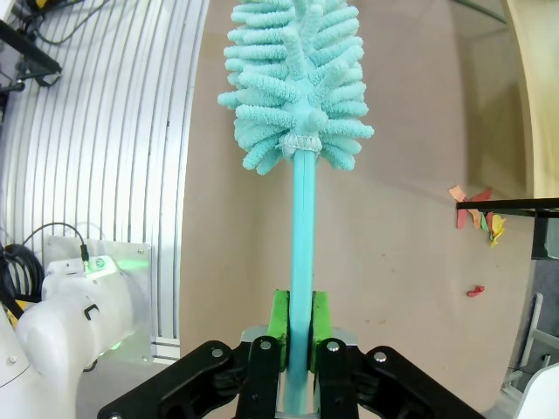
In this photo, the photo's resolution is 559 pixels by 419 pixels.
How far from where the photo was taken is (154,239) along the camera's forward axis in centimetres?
55.1

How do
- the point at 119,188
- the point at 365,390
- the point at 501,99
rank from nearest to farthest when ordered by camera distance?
the point at 365,390 < the point at 501,99 < the point at 119,188

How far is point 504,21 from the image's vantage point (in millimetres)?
371

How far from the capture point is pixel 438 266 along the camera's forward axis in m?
0.392

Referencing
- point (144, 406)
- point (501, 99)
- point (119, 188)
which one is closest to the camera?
point (144, 406)

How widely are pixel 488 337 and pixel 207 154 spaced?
496 millimetres

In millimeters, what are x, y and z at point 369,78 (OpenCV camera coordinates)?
(131, -190, 394)

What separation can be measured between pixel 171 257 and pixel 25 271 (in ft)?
1.298

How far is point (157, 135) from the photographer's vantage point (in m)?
0.551

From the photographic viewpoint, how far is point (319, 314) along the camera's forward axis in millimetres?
132

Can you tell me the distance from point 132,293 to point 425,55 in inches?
24.32

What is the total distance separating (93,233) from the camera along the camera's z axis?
56.1 cm

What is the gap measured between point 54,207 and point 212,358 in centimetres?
65.1

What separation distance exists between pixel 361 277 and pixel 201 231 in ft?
0.715

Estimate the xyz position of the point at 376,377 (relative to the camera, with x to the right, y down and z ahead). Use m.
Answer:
(0.036, 0.055, 0.097)

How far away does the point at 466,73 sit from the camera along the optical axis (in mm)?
382

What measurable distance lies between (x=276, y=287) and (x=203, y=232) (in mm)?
120

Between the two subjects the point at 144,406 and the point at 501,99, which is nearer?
the point at 144,406

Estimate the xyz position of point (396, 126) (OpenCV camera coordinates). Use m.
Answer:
(0.166, -0.123, 0.393)

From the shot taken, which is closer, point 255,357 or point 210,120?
point 255,357

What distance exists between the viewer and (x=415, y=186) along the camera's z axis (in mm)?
393

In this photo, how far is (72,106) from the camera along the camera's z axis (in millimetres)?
563

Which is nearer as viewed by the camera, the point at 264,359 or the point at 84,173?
the point at 264,359
